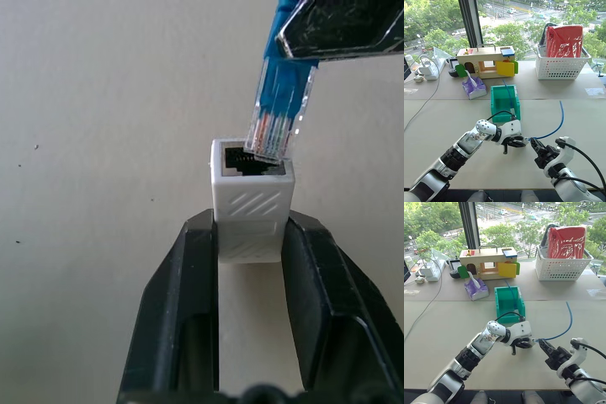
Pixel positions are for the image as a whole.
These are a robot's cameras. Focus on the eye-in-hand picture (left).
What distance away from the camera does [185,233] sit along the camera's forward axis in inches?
3.21

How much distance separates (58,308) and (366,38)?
0.365 feet

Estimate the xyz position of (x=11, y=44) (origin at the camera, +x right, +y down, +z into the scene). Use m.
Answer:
(-0.091, -0.075, 0.162)

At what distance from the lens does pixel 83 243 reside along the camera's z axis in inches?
4.56

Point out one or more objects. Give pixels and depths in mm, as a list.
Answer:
- white coupler (250, 206): 86 mm

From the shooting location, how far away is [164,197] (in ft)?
0.398

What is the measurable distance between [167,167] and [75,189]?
0.035 metres

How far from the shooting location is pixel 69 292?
0.358 ft

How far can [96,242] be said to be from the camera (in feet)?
0.380

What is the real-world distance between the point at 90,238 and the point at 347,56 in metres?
0.095

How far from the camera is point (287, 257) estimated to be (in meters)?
0.089

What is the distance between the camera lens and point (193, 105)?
0.140 meters

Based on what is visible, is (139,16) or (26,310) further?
(139,16)

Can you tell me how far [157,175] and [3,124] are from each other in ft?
0.233

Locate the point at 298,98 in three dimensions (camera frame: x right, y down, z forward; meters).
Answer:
(0.022, -0.023, 0.074)

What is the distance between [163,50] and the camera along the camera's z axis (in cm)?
15.4

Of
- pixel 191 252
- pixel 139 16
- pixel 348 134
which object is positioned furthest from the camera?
pixel 139 16

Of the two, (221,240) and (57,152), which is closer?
(221,240)
